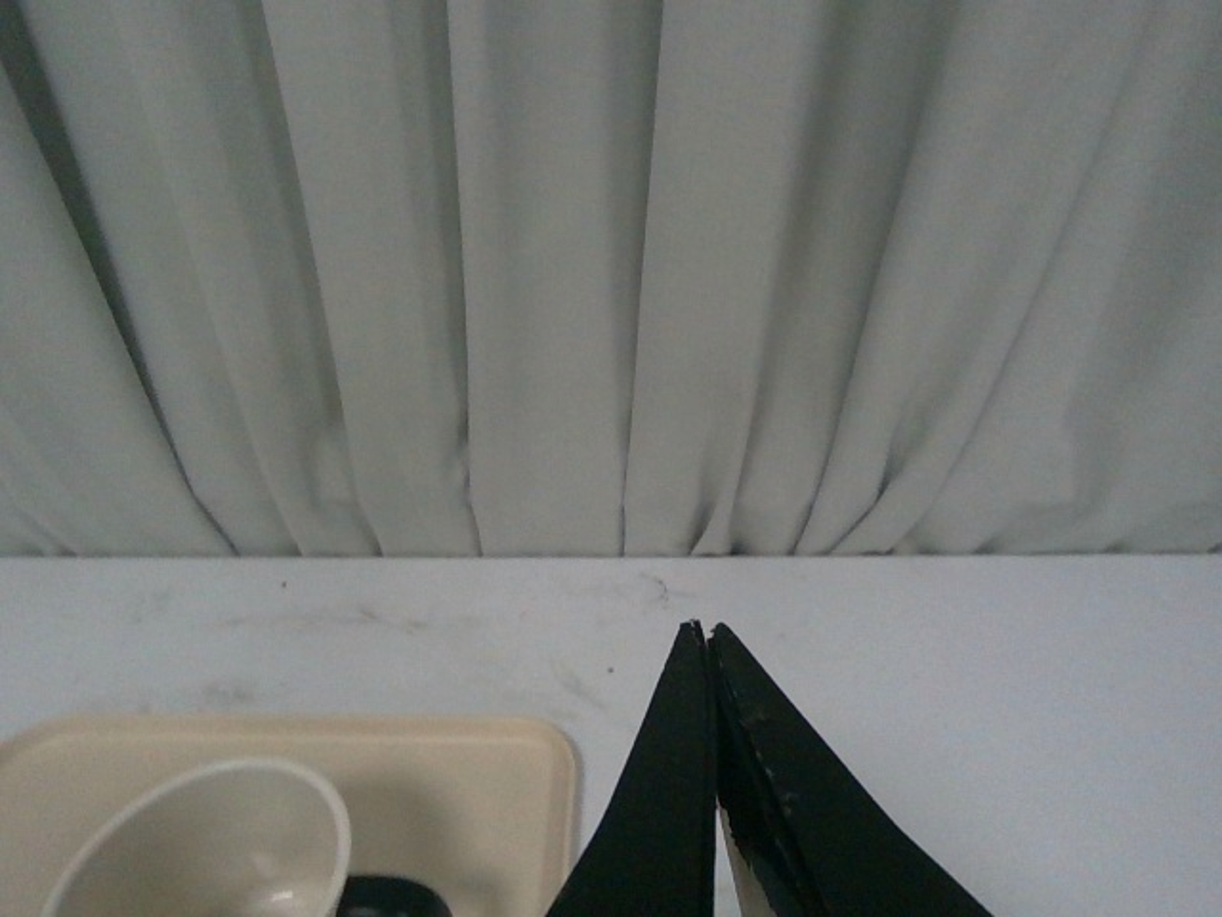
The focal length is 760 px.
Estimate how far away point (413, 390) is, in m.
0.436
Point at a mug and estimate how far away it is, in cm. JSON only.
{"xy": [201, 841], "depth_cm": 29.6}
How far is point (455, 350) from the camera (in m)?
0.425
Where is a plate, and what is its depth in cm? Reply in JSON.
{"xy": [480, 767], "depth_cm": 39.5}
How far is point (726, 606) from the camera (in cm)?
50.0
